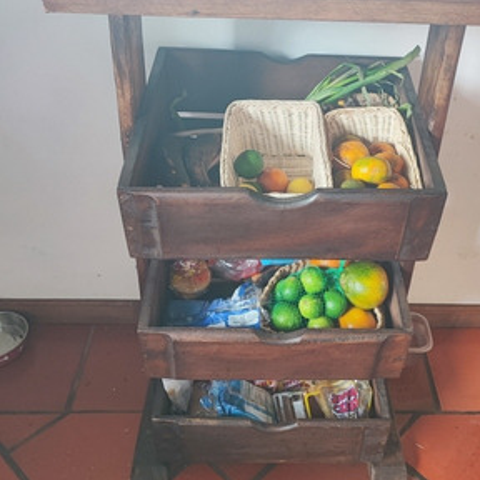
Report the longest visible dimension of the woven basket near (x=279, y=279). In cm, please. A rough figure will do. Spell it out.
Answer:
twenty-five centimetres
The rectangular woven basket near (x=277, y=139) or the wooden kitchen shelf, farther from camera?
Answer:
the rectangular woven basket
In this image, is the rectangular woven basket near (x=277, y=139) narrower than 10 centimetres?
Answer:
no
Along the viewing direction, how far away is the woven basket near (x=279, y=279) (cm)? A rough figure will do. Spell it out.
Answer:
one hundred eighty-one centimetres
